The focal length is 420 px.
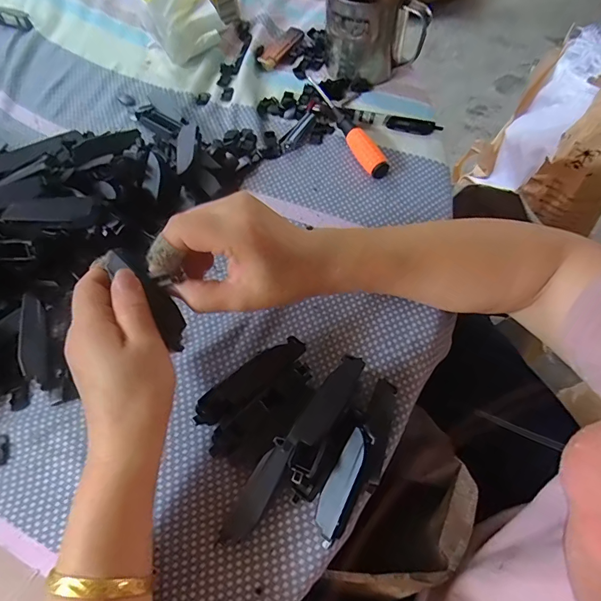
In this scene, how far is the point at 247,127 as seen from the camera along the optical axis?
451 mm

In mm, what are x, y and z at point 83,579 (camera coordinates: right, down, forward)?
(-106, 137, 205)

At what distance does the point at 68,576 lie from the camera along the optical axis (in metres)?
0.21

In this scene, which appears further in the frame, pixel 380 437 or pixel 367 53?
pixel 367 53

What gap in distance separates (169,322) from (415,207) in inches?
9.88

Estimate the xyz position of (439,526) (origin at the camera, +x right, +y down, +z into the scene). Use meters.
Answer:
(0.134, 0.219, 0.406)

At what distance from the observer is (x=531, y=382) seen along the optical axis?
0.47 m

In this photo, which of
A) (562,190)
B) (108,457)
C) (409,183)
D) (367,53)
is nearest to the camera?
(108,457)

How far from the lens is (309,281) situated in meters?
0.28

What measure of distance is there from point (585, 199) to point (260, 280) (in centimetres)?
84.6

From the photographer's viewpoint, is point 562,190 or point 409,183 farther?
point 562,190

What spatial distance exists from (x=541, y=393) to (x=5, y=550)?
0.50 metres

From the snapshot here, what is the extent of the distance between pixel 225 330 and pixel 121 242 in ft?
0.38

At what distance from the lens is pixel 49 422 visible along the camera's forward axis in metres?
0.31

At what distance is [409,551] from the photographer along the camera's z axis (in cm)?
46.7

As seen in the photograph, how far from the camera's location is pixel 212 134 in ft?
1.49

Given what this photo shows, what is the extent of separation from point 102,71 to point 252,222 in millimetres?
428

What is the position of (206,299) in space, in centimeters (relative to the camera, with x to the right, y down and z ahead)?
(-5.9, -0.1, 26.3)

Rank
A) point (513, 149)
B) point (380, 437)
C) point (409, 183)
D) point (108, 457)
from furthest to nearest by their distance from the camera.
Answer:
1. point (513, 149)
2. point (409, 183)
3. point (380, 437)
4. point (108, 457)

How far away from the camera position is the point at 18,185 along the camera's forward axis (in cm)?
32.8

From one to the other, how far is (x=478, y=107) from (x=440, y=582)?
1.82 m

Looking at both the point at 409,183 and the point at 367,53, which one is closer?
the point at 409,183

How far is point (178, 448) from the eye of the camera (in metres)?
0.30
